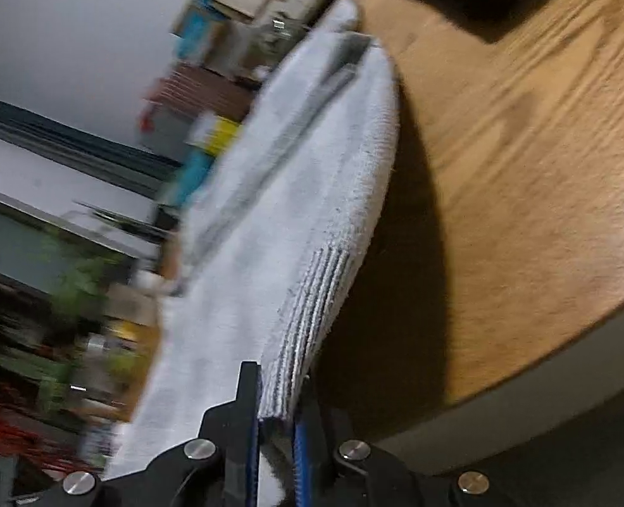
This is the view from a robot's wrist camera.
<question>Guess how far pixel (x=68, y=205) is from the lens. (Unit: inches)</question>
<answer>100</answer>
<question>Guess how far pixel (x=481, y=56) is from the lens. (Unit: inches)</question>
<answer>9</answer>
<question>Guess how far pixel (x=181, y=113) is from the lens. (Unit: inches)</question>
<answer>100</answer>
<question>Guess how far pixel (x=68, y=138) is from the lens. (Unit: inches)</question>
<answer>103</answer>
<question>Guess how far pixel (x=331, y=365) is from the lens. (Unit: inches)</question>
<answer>9</answer>
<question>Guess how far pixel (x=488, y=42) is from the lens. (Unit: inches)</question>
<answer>9</answer>
